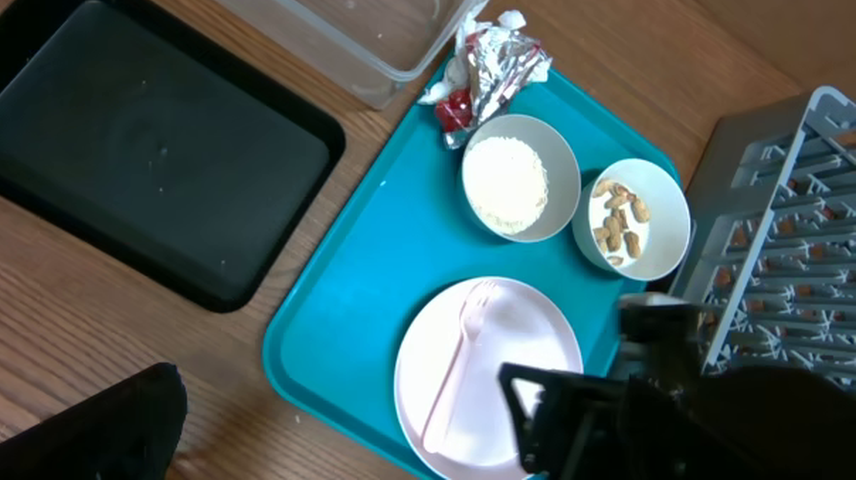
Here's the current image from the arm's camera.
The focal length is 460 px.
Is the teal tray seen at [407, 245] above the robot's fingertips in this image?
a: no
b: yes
b: yes
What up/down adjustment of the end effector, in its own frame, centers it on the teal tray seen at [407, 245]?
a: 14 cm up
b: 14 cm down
b: 14 cm down
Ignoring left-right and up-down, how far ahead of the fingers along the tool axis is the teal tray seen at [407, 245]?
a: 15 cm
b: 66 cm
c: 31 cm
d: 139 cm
c: 31 cm
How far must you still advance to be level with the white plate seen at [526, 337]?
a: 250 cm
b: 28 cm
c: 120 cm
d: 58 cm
b: 28 cm
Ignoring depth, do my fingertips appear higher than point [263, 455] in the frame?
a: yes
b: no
a: yes
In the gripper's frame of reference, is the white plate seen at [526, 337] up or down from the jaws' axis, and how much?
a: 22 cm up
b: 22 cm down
b: 22 cm down
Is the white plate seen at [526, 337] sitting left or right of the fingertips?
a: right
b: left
a: right
